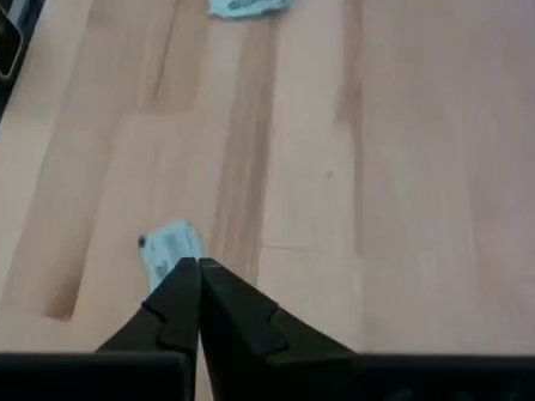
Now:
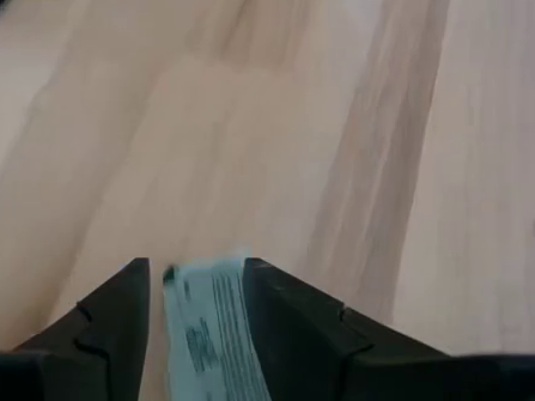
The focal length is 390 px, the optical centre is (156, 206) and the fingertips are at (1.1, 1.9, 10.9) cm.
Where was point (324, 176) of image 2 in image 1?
[219, 169]
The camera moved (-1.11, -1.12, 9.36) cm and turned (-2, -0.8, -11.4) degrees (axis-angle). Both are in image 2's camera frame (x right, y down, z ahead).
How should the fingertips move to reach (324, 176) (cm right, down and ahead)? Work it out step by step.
In image 1: (219, 169)
Lens distortion: small
Without the rotation = (219, 169) rotated by (2, 0.8, 11.4) degrees = (232, 169)
Parallax in x = 232 - 324 = -92 px
Pixels from centre = 232 - 156 = 76 px
Depth = (focal length × move right - pixels from centre × move ahead) / parallax = (390 × (-1.11) - 76 × 9.36) / (-92) = (-432.9 - 711.36) / (-92) = -1144.26 / (-92) = 12.4 cm
Right of the camera = (x - centre x) × depth / focal length = (324 - 156) × 12.4 / 390 = 5.3 cm
Down from the camera = (y - centre y) × depth / focal length = (176 - 206) × 12.4 / 390 = -1.0 cm
Offset = (right, down, depth) - fingertips = (5.3, -1.0, 12.4) - (1.1, 1.9, 10.9) = (4.2, -2.9, 1.5) cm
Is that point where the fingertips would close? no
